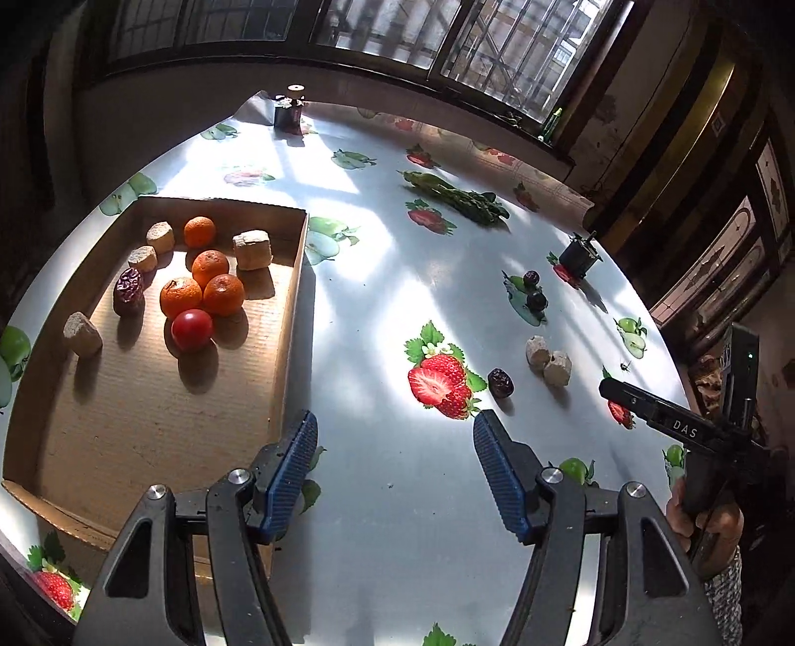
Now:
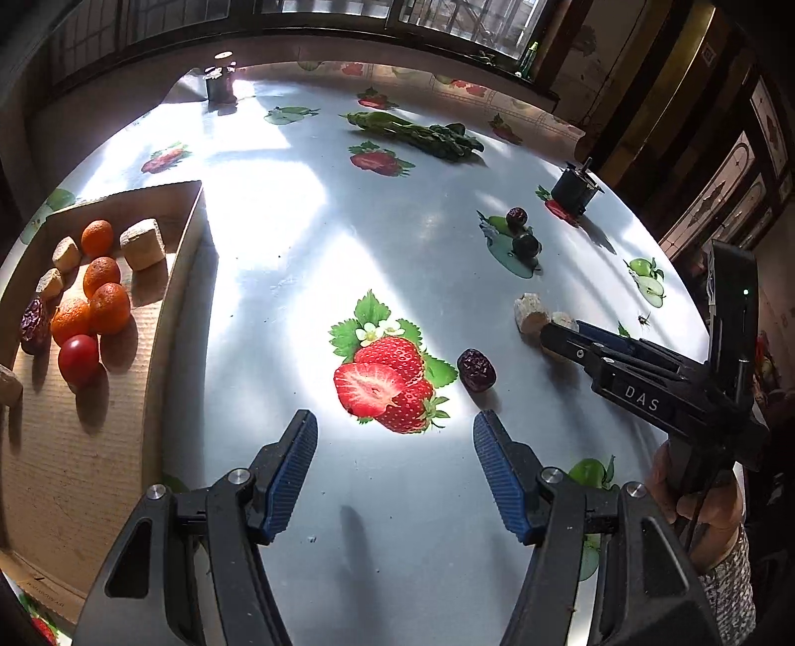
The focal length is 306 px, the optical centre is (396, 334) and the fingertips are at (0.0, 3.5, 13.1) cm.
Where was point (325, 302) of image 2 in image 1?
[400, 324]
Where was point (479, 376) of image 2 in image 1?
[503, 386]
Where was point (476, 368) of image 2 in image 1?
[501, 381]
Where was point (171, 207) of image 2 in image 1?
[278, 226]
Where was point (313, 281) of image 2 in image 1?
[390, 306]
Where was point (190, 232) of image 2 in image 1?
[301, 251]
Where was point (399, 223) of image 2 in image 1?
[447, 273]
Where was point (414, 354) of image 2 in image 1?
[459, 367]
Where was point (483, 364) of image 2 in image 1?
[506, 379]
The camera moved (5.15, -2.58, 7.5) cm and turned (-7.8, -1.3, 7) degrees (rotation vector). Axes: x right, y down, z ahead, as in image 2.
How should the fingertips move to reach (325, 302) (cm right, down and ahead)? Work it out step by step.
In image 1: (400, 324)
Lens distortion: small
Without the rotation = (400, 324) rotated by (7.8, 1.3, -7) degrees = (403, 281)
Parallax in x = 403 - 325 = 78 px
Pixels from centre = 403 - 396 = 7 px
Depth = (focal length * move right - pixels from centre * move ahead) / parallax = (306 * 5.15 - 7 * 7.5) / 78 = (1575.9 - 52.5) / 78 = 1523.4 / 78 = 19.5 cm
Right of the camera = (x - centre x) * depth / focal length = (325 - 396) * 19.5 / 306 = -4.5 cm
Down from the camera = (y - centre y) * depth / focal length = (302 - 334) * 19.5 / 306 = -2.0 cm
From the fingertips = (right, down, depth) - fingertips = (-4.5, -2.0, 19.5) - (0.0, 3.5, 13.1) = (-4.5, -5.5, 6.4) cm
Between the fingers? no
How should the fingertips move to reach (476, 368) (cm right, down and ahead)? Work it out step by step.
In image 1: (501, 381)
Lens distortion: small
Without the rotation = (501, 381) rotated by (7.8, 1.3, -7) degrees = (510, 326)
Parallax in y = 326 - 368 = -42 px
Pixels from centre = 326 - 334 = -8 px
Depth = (focal length * move down - pixels from centre * move ahead) / parallax = (306 * (-2.58) - (-8) * 7.5) / (-42) = (-789.48 - (-60)) / (-42) = -729.48 / (-42) = 17.4 cm
Right of the camera: about 4.7 cm
Down from the camera: about 2.0 cm
From the fingertips = (right, down, depth) - fingertips = (4.7, 2.0, 17.4) - (0.0, 3.5, 13.1) = (4.7, -1.5, 4.3) cm
Between the fingers? no
